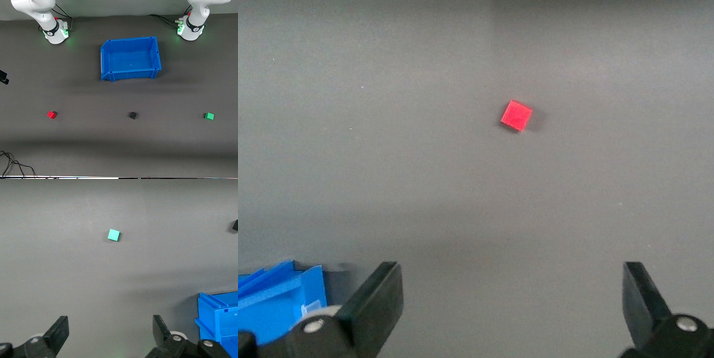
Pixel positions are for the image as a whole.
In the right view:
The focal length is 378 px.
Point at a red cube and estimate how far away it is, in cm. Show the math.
Location: (516, 115)
Edges: (510, 128), (522, 103)
Apparent span = √((522 − 510)² + (128 − 103)²) = 28 px
True span ≈ 4.2 cm
Depth = focal length × true span ÷ apparent span = 378 × 4.2 ÷ 28 = 56.7 cm
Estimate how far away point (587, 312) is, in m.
0.631
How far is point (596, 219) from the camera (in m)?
0.615
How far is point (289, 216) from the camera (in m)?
0.619
